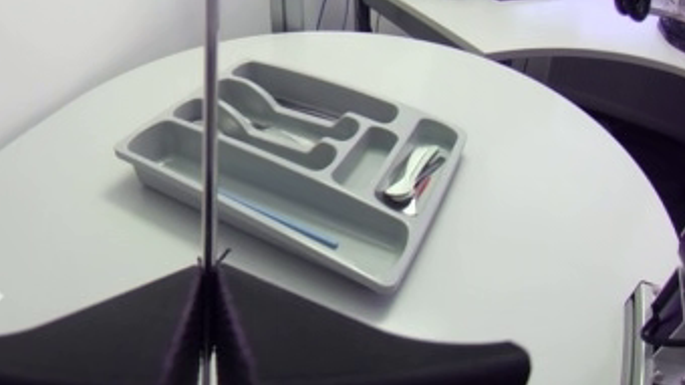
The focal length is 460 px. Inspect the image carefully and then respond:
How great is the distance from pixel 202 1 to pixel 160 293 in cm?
105.7

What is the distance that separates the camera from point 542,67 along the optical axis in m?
1.92

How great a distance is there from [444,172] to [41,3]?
66.2 centimetres

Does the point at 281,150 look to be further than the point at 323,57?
No

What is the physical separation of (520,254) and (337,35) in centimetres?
61.1

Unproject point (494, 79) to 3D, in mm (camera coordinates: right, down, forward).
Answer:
(285, -192, 783)

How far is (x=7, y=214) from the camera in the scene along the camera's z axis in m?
0.47

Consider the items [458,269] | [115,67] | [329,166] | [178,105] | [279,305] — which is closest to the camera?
[279,305]

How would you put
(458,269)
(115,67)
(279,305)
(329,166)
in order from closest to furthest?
(279,305), (458,269), (329,166), (115,67)

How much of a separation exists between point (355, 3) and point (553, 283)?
121.7 cm

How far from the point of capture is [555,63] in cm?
193.9

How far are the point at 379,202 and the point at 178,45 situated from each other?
2.318ft

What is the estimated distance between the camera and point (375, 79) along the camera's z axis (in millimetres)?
762

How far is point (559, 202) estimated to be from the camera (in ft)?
1.79

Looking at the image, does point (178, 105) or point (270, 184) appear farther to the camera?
point (178, 105)

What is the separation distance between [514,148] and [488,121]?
68 mm

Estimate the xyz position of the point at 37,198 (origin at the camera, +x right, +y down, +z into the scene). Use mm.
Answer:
(-388, 14, 493)

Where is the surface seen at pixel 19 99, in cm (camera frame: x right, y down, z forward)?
(-51.7, -14.8, 59.4)

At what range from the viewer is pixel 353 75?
30.18 inches

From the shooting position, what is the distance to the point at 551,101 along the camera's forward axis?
73.6 centimetres

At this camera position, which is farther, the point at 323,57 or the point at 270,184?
the point at 323,57

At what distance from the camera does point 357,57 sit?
830mm

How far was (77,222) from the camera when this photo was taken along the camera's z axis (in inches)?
18.55
